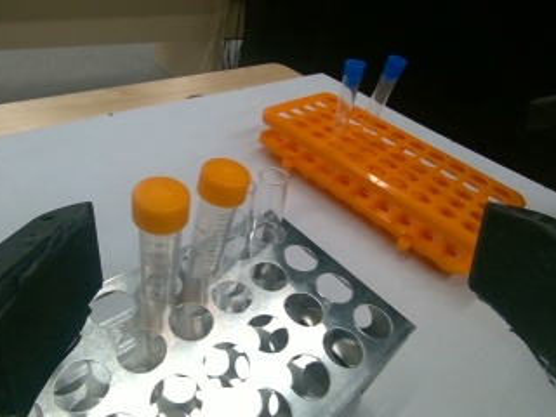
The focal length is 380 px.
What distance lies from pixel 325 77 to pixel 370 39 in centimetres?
70.8

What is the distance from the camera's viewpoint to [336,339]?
0.559 feet

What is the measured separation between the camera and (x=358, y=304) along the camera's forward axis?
0.615 ft

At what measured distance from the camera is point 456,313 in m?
0.305

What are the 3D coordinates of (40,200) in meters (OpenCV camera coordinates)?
(-0.190, -0.006, 0.286)

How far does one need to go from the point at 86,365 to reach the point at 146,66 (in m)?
2.269

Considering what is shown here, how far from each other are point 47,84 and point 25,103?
1.588 metres

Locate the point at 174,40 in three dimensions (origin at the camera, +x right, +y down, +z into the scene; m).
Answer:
(-0.480, -0.777, 1.707)

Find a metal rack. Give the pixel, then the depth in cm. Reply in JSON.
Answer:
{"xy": [332, 353], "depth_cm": 16.4}

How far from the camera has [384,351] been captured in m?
0.172

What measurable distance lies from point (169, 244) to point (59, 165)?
0.809ft

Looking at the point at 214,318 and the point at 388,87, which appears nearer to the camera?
the point at 214,318

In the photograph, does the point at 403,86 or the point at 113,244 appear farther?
the point at 403,86

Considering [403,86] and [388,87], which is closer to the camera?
[388,87]

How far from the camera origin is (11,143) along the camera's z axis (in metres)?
0.329

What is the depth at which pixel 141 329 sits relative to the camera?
148 mm

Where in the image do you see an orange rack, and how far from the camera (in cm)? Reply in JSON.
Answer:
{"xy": [435, 195], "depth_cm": 33.7}

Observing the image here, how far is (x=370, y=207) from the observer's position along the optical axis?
352mm

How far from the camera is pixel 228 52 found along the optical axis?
5.963ft
